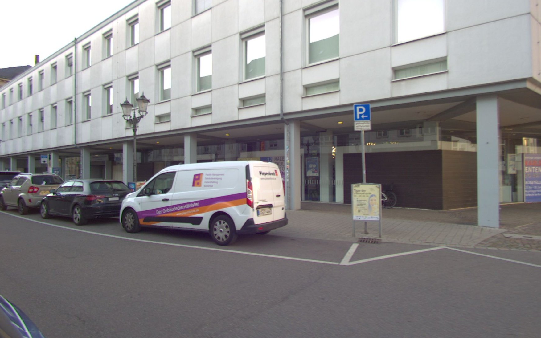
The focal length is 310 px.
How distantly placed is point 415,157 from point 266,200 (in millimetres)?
7815

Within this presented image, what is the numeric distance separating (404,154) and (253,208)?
8.23 m

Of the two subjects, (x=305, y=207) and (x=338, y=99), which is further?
(x=305, y=207)

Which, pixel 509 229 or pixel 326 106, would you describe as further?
pixel 326 106

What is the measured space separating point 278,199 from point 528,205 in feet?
40.9

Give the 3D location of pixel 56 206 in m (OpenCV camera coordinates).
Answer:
(-7.08, 1.20, 10.02)

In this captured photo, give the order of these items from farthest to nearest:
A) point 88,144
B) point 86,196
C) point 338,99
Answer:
point 88,144, point 338,99, point 86,196

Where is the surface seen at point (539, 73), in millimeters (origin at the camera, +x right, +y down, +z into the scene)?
(6713, -2313, 7814)

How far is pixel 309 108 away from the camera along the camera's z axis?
11168 millimetres

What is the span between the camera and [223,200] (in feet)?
21.4

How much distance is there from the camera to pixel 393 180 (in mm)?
12409

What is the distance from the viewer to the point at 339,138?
707 inches

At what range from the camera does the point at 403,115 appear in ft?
36.3

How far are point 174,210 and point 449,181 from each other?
10.0 meters

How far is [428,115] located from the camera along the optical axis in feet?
36.7

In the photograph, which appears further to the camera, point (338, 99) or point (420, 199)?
point (420, 199)

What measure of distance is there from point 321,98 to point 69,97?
22.4m

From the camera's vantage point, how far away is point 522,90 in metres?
8.11

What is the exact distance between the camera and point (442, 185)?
37.4 feet

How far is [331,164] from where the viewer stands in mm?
14657

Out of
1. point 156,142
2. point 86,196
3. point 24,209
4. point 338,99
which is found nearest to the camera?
point 86,196

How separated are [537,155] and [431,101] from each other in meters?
9.27

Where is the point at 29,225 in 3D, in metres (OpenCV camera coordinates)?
(-7.47, 1.70, 9.37)
